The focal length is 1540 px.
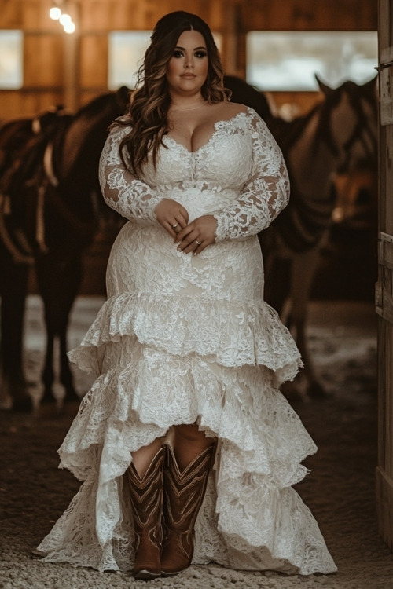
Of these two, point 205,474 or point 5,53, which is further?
point 5,53

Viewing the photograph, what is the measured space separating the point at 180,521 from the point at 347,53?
13071mm

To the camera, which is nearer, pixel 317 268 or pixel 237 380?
pixel 237 380

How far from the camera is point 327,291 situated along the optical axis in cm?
1820

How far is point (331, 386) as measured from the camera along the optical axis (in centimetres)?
1107

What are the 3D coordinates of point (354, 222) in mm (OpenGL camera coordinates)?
(1853, 846, -18141)

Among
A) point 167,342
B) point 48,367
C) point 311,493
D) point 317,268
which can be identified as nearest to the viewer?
point 167,342

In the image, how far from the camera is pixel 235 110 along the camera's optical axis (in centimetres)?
530

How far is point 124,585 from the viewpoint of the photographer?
496 centimetres

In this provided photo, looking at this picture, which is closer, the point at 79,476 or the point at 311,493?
the point at 79,476

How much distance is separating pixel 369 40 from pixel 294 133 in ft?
25.3

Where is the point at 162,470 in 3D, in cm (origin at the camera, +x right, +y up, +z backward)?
(-11, -59, -516)

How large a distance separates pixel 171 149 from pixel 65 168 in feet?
14.9

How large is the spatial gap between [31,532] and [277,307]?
4.46m

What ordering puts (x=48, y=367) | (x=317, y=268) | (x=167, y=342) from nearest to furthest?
(x=167, y=342) → (x=48, y=367) → (x=317, y=268)

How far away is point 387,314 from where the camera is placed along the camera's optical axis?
5682 mm

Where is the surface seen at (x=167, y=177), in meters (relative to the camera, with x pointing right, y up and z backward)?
(-0.10, 0.39, -5.17)

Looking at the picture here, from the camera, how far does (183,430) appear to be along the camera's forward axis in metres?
5.10

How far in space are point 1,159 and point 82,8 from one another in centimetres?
810

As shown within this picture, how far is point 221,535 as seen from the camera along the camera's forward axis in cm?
541

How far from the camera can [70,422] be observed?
368 inches

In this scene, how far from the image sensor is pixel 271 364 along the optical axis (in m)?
5.15

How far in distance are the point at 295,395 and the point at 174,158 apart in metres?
5.20
